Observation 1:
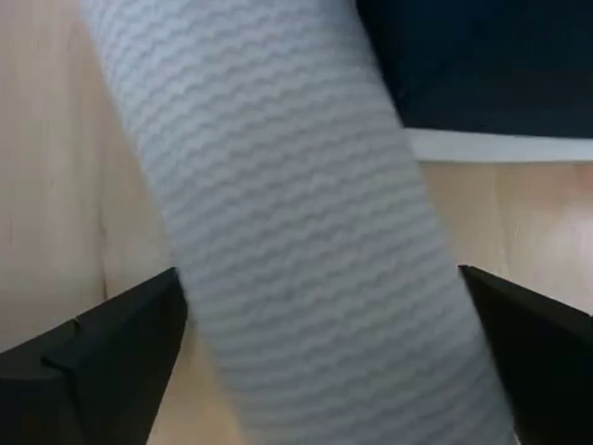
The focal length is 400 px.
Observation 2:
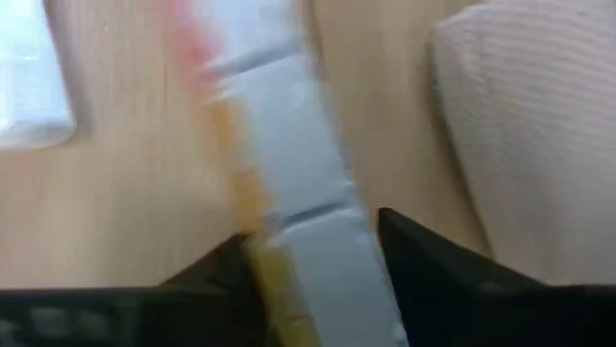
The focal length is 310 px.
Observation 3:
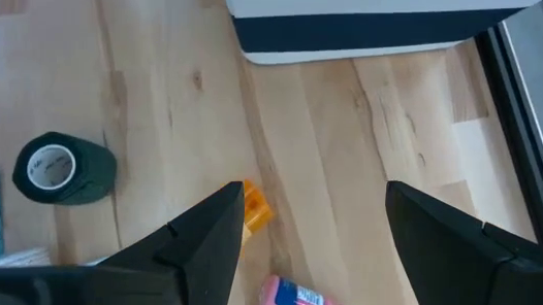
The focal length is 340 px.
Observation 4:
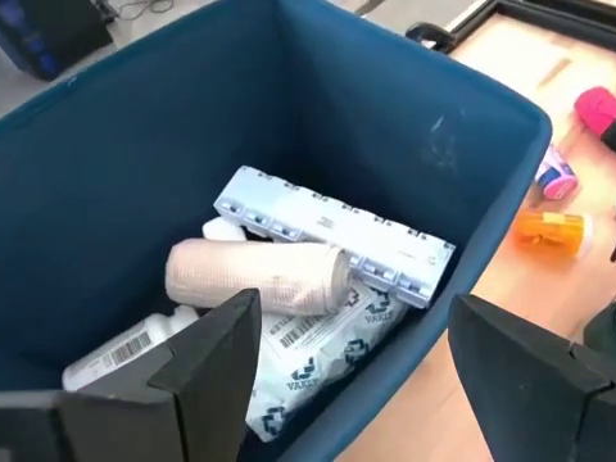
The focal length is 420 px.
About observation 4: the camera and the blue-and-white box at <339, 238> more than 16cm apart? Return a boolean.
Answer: true
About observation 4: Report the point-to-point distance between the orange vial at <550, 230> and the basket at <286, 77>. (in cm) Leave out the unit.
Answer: 32
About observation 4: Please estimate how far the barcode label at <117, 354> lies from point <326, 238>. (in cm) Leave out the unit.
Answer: 22
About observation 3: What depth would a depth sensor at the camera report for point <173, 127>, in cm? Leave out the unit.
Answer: 29
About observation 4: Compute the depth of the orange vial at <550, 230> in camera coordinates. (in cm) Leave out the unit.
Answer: 43
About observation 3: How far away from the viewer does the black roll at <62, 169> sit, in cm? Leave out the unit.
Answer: 24
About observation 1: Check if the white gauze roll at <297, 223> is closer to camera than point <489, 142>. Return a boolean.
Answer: true
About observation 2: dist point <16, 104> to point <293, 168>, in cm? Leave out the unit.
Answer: 9
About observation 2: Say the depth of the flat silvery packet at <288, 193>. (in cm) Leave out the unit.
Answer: 9
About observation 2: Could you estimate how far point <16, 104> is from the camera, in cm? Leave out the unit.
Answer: 10
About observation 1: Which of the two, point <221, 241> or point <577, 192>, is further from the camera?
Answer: point <577, 192>
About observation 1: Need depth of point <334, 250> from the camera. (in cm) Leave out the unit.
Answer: 7
